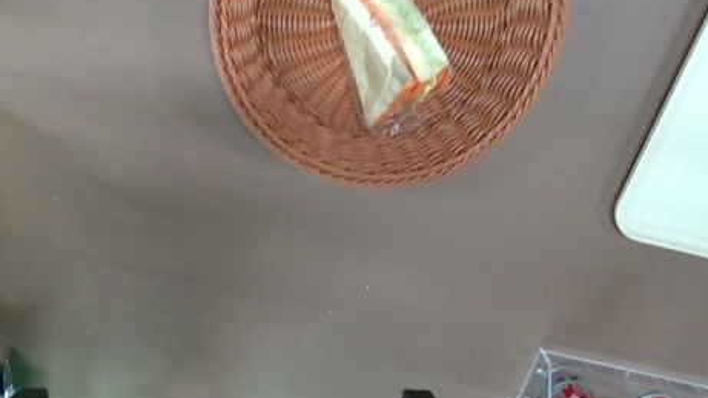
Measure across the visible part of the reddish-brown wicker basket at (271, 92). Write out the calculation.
Real size ≈ 29.1 cm
Opposite edges: (209, 9), (567, 9)
Apparent size = 567 - 209 = 358 px
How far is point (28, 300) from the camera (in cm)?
68.9
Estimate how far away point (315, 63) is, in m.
0.553
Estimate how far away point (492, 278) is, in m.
0.627
